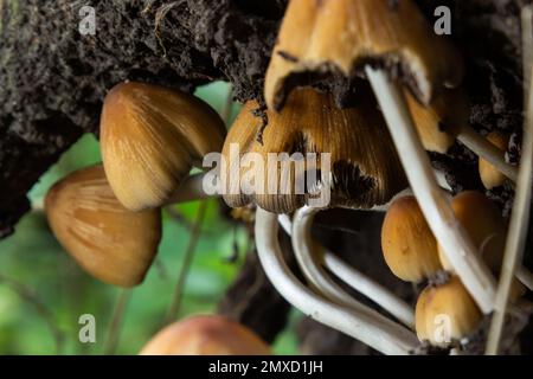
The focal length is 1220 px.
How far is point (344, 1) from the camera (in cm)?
14.8
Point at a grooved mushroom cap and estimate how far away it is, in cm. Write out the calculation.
Position in the image: (318, 135)
Endpoints: (225, 147), (398, 159)
Size in the image = √((398 - 225)² + (159 - 147)²) = 173 px
Actual size ≈ 2.5 cm
Depth = focal length × actual size / size in the image = 1220 × 2.5 / 173 = 17.6 cm
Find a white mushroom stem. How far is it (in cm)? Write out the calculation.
Position in the image: (432, 192)
Endpoints: (368, 66), (489, 310)
Size in the image = √((489 - 368)² + (310 - 66)²) = 272 px
Actual size ≈ 3.5 cm
Depth = focal length × actual size / size in the image = 1220 × 3.5 / 272 = 15.7 cm
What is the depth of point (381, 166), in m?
0.175
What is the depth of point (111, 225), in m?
0.220
